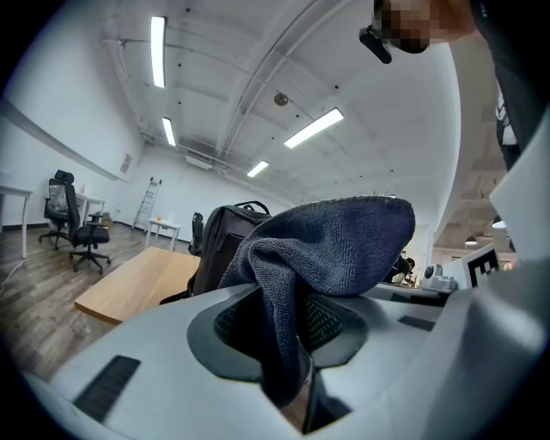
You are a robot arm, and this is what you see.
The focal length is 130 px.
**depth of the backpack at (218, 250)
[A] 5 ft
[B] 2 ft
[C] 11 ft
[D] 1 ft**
D

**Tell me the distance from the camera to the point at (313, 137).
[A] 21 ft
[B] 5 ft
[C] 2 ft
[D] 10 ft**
D

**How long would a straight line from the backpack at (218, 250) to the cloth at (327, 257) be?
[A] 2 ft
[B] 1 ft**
B

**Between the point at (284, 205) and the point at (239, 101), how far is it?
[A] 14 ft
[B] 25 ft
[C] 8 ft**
A

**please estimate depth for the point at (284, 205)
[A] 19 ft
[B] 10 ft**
A

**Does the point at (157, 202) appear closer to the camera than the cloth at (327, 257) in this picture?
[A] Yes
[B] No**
B

